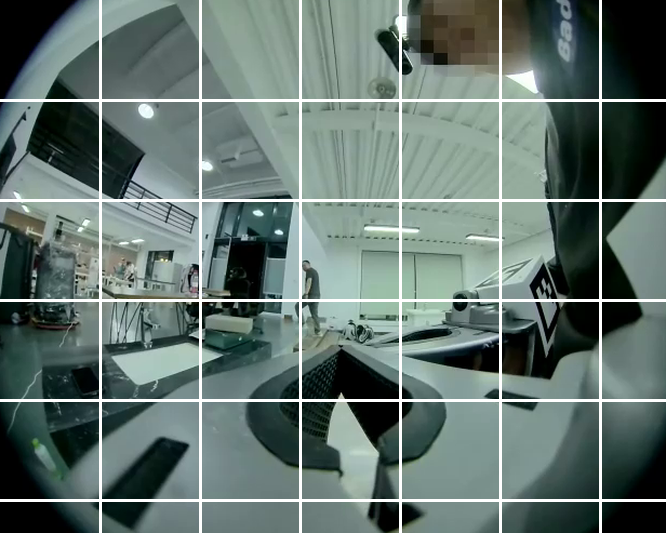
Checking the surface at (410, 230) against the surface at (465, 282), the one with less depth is the surface at (410, 230).
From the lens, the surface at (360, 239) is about 5.00 m away.
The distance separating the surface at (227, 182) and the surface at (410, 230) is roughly 6.59 m.
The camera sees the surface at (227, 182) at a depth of 5.29 m.
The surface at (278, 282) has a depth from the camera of 5.12 m.
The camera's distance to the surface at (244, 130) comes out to 3.27 m.
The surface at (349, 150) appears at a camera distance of 1.80 m.
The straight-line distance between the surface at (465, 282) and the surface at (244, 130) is 7.98 m.
